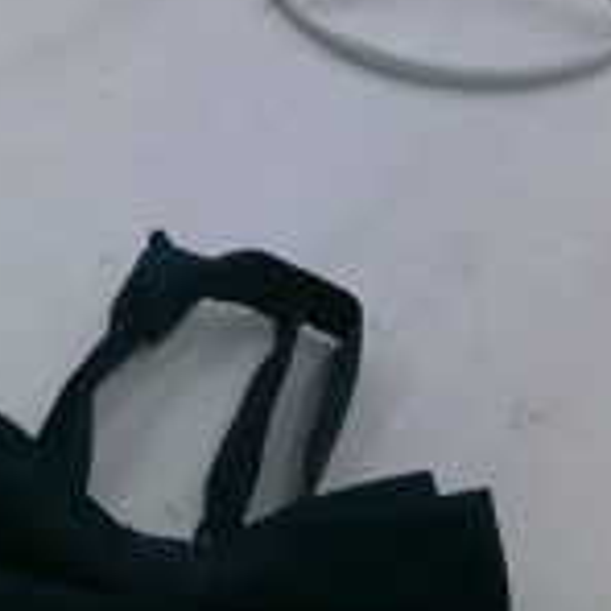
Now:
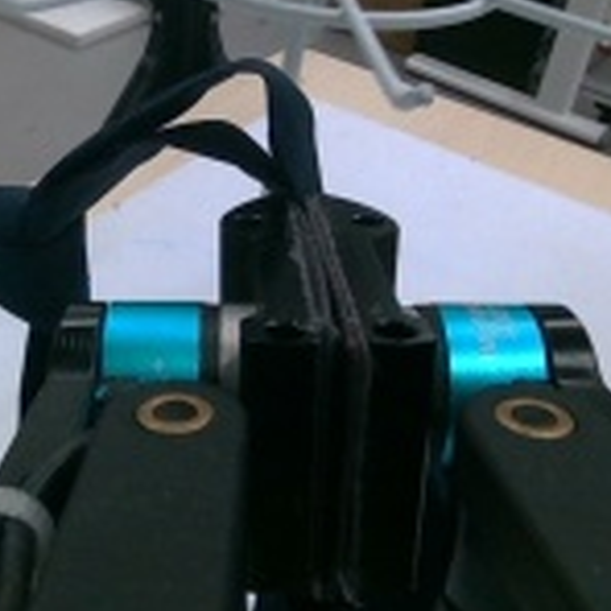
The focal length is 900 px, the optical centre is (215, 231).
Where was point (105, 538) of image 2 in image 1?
on the gripper
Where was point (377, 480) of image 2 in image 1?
moved
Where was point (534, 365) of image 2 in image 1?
out of view
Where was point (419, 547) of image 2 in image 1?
moved
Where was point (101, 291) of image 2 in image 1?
out of view
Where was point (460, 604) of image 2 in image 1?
on the gripper
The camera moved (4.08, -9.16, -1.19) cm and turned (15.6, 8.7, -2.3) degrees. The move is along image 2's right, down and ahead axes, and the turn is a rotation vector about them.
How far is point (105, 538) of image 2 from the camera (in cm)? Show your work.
Same point in image 1: it moves with the camera, so can't triangulate
Depth by eye: about 5.8 cm
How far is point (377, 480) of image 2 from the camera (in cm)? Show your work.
Same point in image 1: it moved, so can't triangulate
Depth by eye: about 8.2 cm
